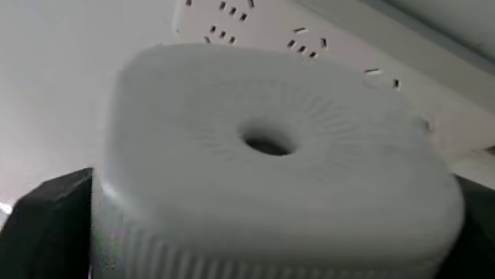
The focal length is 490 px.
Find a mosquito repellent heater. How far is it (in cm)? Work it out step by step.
Location: (279, 204)
Opposite edges: (92, 215), (443, 259)
Size in pixels = √((443 − 92)² + (259 − 215)²) = 354 px
True size ≈ 5.1 cm
Distance from the camera = focal length × true size ÷ size in pixels = 490 × 5.1 ÷ 354 = 7.1 cm
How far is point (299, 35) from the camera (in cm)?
22.3
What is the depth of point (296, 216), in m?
0.07
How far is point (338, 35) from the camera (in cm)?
21.2
